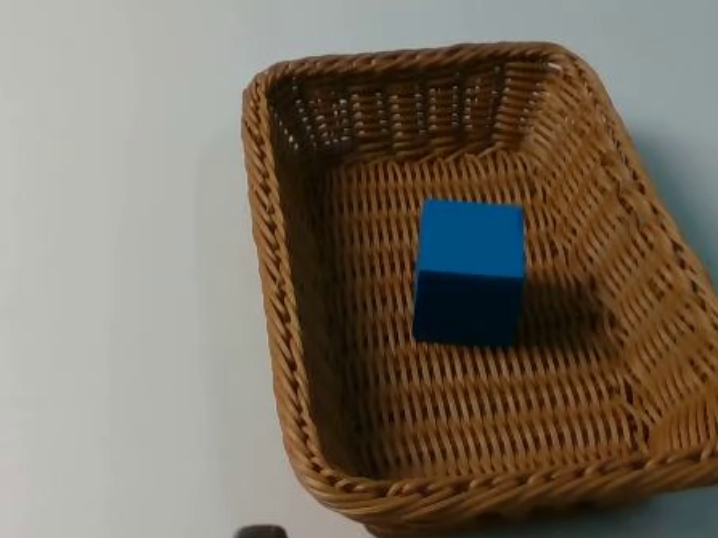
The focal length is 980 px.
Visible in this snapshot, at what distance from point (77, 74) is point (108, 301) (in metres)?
0.213

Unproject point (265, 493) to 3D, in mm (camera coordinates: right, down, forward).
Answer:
(-43, 104, 451)

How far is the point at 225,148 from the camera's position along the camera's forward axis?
0.624m

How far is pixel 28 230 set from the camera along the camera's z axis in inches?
22.42

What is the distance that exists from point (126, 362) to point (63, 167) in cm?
16.5

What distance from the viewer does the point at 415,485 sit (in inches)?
14.80

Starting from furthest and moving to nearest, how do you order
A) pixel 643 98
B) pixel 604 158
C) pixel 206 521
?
pixel 643 98 > pixel 604 158 > pixel 206 521

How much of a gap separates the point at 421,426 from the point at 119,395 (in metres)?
0.152

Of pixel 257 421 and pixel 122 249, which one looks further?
pixel 122 249

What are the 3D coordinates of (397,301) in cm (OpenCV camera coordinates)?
(2.0, 1.7, 51.9)

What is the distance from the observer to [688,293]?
1.471 feet

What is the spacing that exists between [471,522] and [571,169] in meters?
0.217

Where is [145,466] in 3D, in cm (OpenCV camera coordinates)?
(-10.1, 9.3, 46.0)

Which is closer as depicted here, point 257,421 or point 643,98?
point 257,421

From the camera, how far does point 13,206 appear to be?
58.4 centimetres

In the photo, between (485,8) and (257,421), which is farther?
(485,8)

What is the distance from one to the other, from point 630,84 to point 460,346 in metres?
0.274

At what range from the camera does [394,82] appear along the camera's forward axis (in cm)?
58.1

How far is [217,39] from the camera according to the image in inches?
27.85

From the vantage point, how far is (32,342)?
20.13 inches

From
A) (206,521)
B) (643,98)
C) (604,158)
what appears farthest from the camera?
(643,98)

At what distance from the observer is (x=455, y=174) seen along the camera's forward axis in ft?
1.943
